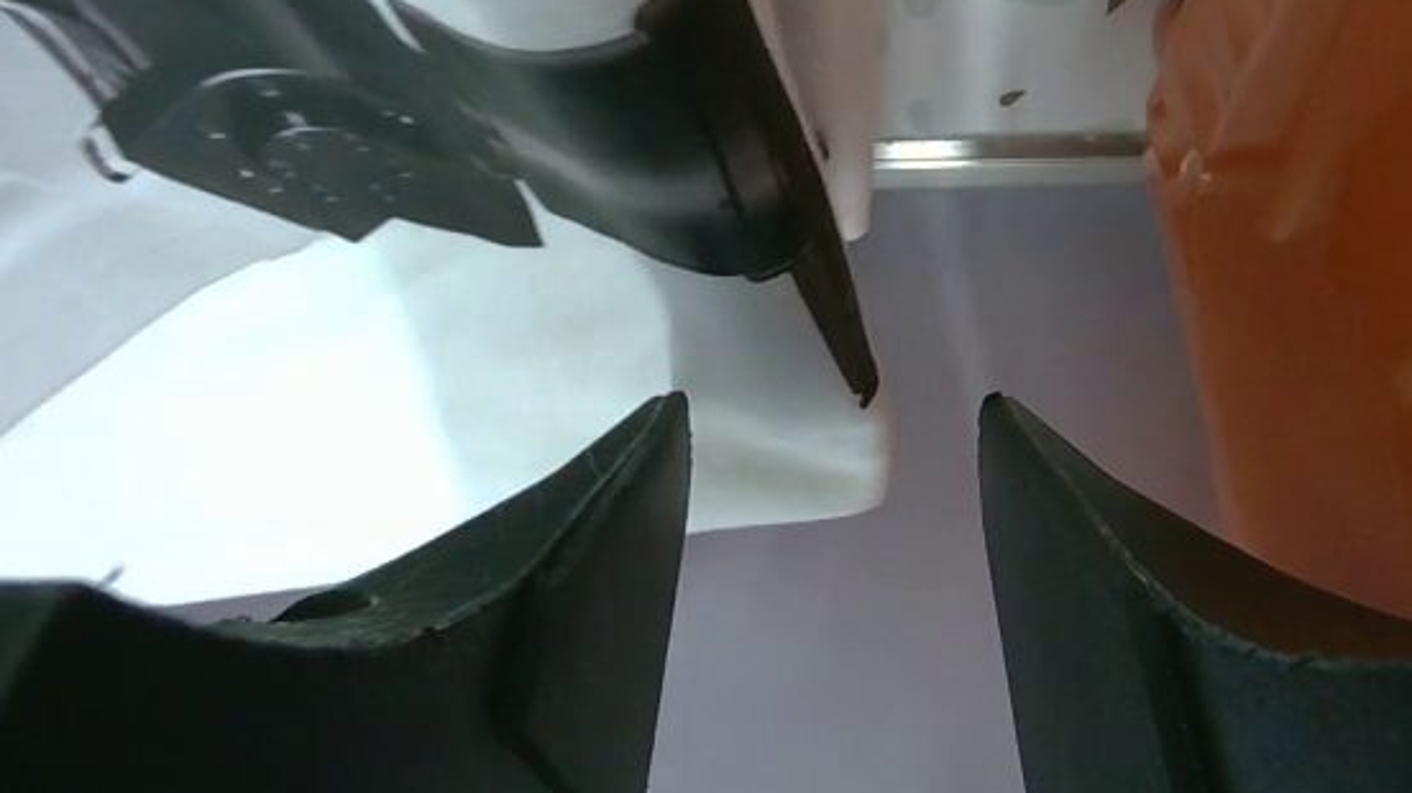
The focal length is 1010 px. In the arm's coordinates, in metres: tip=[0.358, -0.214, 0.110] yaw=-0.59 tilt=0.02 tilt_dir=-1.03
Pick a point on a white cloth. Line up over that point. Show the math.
White cloth: pixel (246, 402)
Where the gripper would land: (829, 402)
Offset right in the picture: about -0.089 m
Offset up in the picture: about 0.000 m
Picture right, in the arm's axes = (cos(yaw), sin(yaw)) = (cos(-0.59), sin(-0.59)) = (0.831, -0.556)
Picture up, in the arm's axes = (-sin(yaw), cos(yaw)) = (0.556, 0.831)
Move = offset right * picture right + offset up * picture up = -0.089 * (0.831, -0.556) + 0.000 * (0.556, 0.831) = (-0.074, 0.049) m
New position = tip + move = (0.358, -0.214) + (-0.074, 0.049) = (0.284, -0.165) m
Distance to move = sqrt((-0.074)^2 + 0.049^2) = 0.089 m
Already lined up (within 0.02 m)? 0.089 >= 0.02, so no
